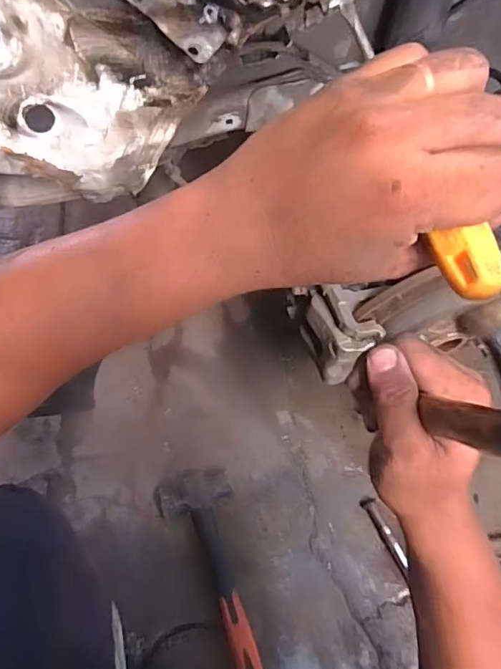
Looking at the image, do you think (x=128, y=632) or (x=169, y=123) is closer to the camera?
(x=169, y=123)

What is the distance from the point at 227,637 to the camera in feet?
2.664

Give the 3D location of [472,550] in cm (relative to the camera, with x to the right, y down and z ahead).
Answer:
(14.3, 13.9, 35.6)

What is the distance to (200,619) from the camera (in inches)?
33.03

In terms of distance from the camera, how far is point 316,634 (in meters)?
0.859

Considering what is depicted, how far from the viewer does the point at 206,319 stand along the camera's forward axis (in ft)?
3.526

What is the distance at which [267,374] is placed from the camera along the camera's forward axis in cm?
103.6

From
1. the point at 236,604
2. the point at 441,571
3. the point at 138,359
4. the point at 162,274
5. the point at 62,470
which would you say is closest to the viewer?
the point at 162,274

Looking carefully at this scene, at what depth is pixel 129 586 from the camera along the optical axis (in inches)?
34.37

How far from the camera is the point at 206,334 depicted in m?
1.060

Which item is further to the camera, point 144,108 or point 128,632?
point 128,632

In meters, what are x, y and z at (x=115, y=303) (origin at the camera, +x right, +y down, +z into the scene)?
(-0.066, -0.015, 0.245)

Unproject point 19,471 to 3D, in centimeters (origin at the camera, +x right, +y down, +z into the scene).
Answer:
(-41.3, 24.3, 91.4)

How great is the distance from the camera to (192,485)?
2.908 ft

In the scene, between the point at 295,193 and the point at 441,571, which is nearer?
the point at 295,193

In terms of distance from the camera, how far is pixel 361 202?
197 mm

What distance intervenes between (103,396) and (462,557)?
76.9 cm

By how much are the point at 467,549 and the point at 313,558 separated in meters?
0.603

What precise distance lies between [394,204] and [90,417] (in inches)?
34.48

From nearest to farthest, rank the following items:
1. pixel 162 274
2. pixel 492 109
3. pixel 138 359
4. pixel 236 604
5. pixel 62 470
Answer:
pixel 492 109, pixel 162 274, pixel 236 604, pixel 62 470, pixel 138 359

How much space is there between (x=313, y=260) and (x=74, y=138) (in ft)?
0.877

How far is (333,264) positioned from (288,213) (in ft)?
0.096

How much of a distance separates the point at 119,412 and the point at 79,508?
179 millimetres
